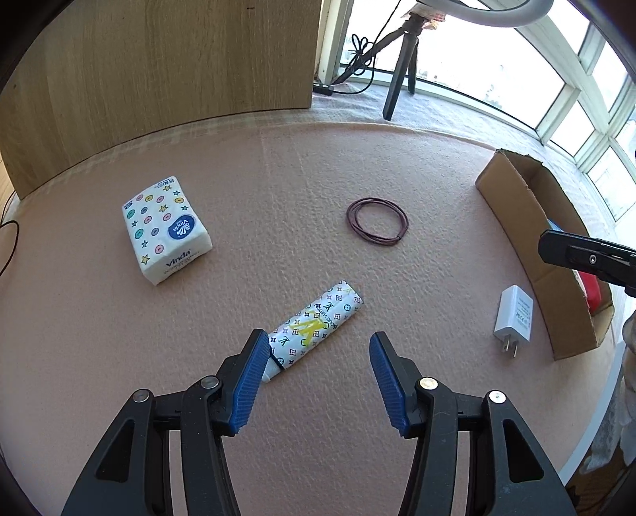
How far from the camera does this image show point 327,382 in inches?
5.64

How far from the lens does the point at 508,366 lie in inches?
6.32

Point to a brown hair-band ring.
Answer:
(378, 220)

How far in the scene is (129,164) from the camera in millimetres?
205

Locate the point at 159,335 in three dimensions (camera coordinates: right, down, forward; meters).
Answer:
(-0.110, 0.045, 0.138)

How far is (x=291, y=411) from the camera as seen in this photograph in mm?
132

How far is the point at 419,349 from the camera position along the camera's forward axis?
160mm

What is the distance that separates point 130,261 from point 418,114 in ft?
1.522

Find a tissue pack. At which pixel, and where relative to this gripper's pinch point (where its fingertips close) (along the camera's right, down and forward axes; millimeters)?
[165, 230], offset (-105, -62, 11)

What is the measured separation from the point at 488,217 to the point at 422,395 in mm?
260

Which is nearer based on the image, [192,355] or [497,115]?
[192,355]

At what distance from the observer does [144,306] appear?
14.5 centimetres

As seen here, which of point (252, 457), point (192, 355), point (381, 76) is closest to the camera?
point (252, 457)

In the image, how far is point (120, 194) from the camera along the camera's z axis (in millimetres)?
185

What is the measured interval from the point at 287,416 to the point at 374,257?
131mm

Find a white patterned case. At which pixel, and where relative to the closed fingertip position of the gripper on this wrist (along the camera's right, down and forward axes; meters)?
(314, 326), offset (-0.003, -0.001, 0.017)

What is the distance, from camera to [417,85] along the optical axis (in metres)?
0.394

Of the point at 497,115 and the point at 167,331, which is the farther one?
the point at 497,115

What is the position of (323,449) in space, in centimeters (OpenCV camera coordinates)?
(0.3, 11.1, 12.3)

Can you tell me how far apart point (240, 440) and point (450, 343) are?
16.4 centimetres
